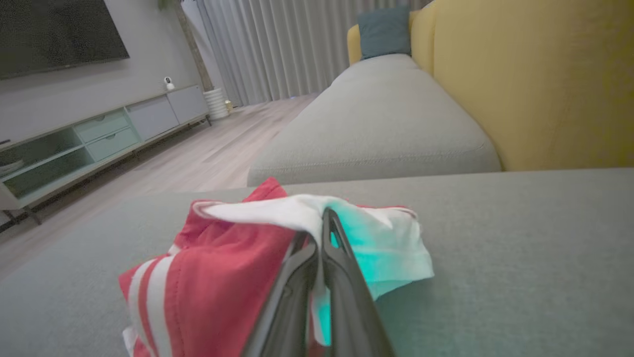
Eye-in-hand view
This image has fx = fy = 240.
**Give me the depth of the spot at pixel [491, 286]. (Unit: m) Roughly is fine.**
That's 0.16 meters.

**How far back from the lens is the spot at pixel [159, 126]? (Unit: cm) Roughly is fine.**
About 237 centimeters.

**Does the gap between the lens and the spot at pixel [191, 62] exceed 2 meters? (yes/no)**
yes

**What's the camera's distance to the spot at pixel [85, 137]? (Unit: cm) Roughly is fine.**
Around 177 centimeters.

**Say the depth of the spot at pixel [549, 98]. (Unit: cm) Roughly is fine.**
About 35 centimeters.

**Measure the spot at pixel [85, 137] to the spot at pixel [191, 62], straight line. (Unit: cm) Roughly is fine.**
roughly 186 centimeters

